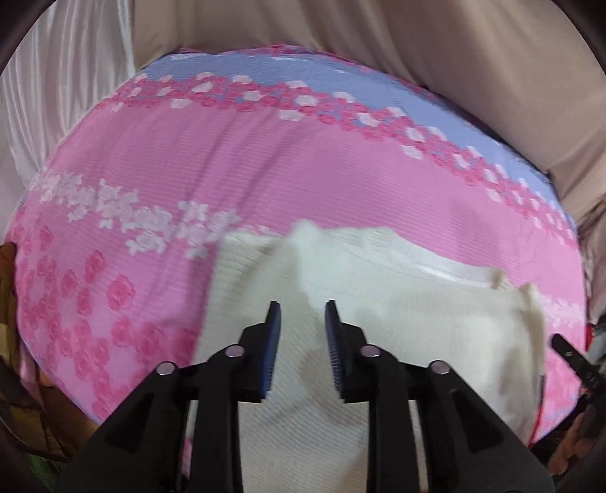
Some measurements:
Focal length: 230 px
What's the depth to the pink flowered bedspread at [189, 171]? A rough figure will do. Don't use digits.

Ten inches

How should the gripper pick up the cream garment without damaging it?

Pinch the fabric gently, avoiding snags

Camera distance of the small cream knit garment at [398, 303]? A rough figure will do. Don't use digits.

Seven inches

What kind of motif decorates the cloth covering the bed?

Flowers

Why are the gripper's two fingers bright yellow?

They aren't yellow; the gripper's fingers are black.

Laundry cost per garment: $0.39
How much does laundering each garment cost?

$0.39

